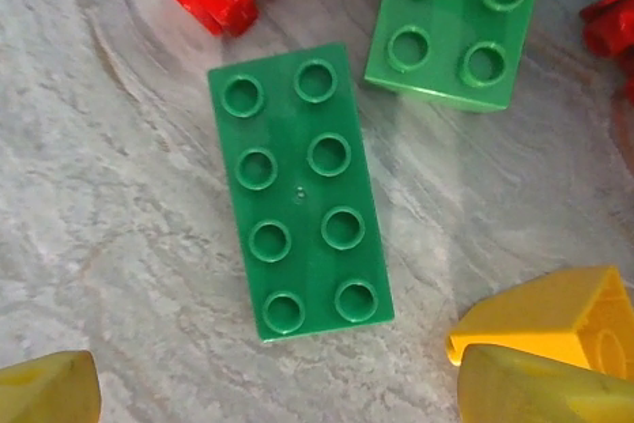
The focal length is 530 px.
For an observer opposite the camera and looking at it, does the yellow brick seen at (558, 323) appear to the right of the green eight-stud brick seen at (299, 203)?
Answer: No.
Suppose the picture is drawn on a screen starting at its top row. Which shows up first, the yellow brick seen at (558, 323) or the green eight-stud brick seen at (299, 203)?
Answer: The green eight-stud brick.
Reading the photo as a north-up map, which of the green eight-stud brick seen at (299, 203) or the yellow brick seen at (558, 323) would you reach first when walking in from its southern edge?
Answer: The yellow brick.
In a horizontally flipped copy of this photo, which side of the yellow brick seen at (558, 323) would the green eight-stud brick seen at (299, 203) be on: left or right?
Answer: Right.
